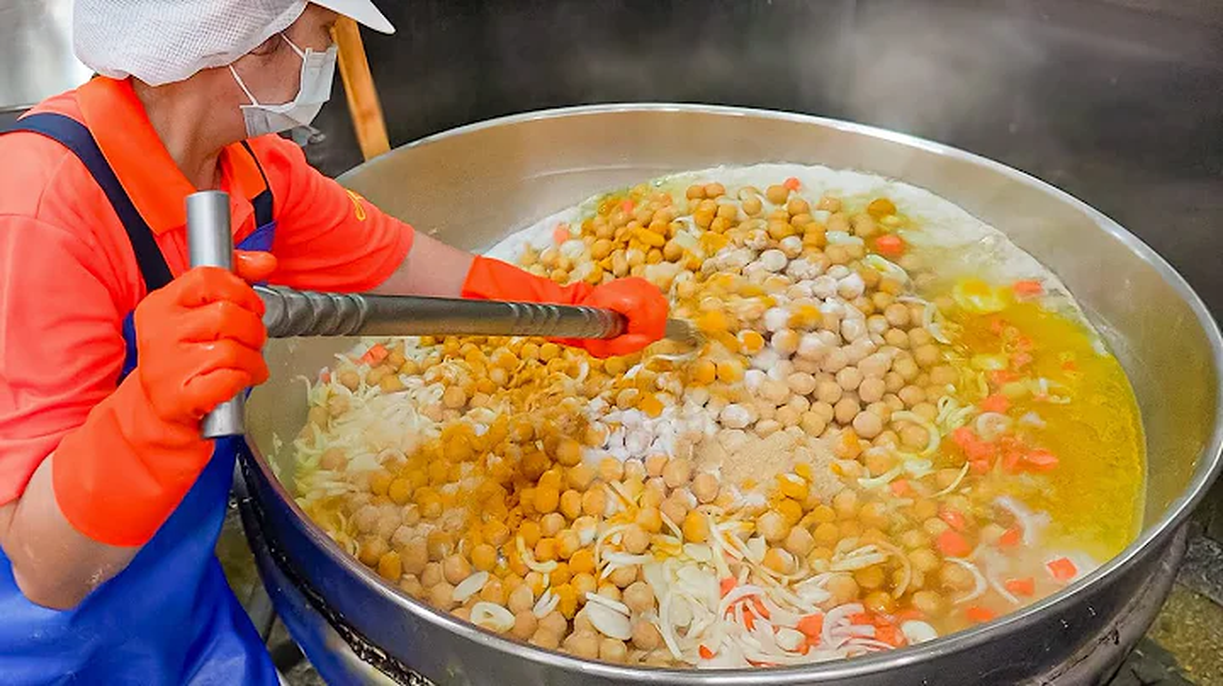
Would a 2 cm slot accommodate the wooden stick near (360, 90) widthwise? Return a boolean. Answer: false
